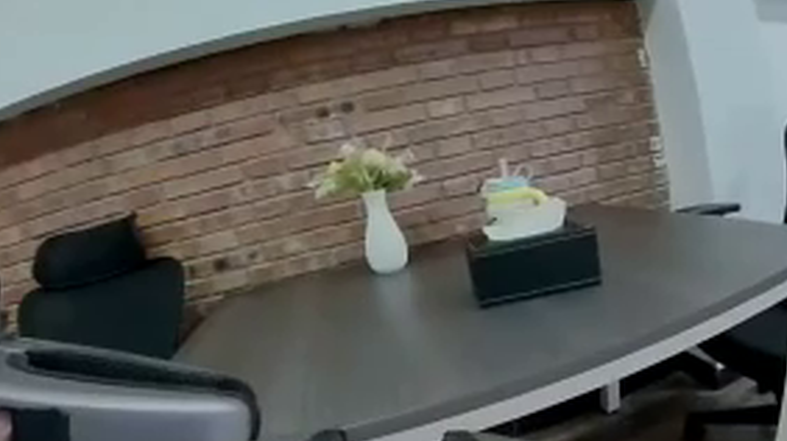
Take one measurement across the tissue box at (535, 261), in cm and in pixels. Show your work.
True size ≈ 21.3 cm
Endpoints: (469, 273), (598, 251)
Apparent size = √((598 − 469)² + (273 − 251)²) = 131 px
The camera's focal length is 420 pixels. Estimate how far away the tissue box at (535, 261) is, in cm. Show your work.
Depth = focal length × true size / apparent size = 420 × 21.3 / 131 = 68.3 cm
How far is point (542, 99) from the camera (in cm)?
126.1
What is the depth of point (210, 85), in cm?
108.4
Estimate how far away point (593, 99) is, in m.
1.29
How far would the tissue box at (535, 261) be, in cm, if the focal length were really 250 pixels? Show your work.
Depth = focal length × true size / apparent size = 250 × 21.3 / 131 = 40.6 cm
